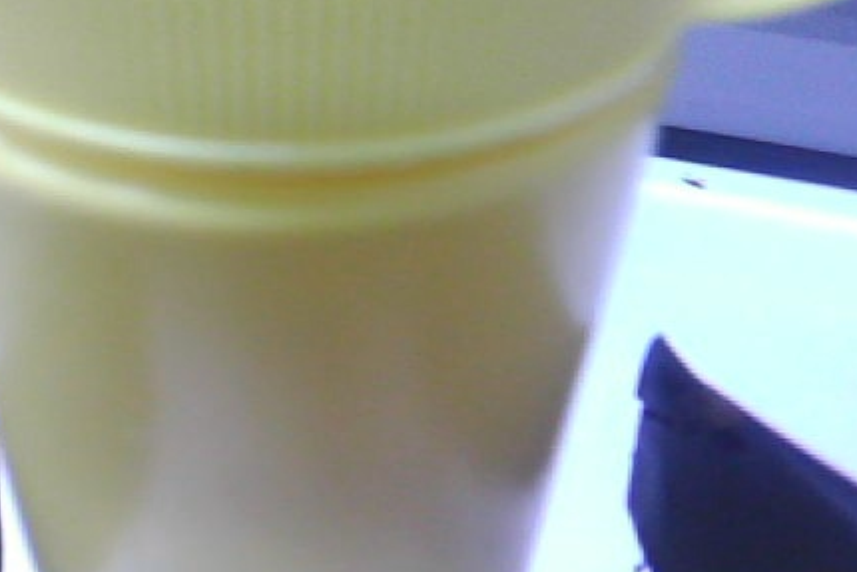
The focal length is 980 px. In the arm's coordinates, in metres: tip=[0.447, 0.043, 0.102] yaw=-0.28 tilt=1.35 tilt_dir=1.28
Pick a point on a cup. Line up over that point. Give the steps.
Cup: at (282, 30)
Spot straight below the gripper: (312, 455)
Offset right in the image ≈ -0.004 m
Offset up in the image ≈ 0.012 m
Image right, in the arm's axes = (cos(yaw), sin(yaw)) = (cos(-0.28), sin(-0.28)) = (0.961, -0.276)
Image up, in the arm's axes = (-sin(yaw), cos(yaw)) = (0.276, 0.961)
Move = offset right × image right + offset up × image up = -0.004 × (0.961, -0.276) + 0.012 × (0.276, 0.961) = (-0.001, 0.013) m
New position = tip + move = (0.447, 0.043) + (-0.001, 0.013) = (0.446, 0.056) m
Length of the move = √((-0.001)² + 0.013²) = 0.013 m
Lined up before moving (within 0.02 m)? 0.013 < 0.02, so yes
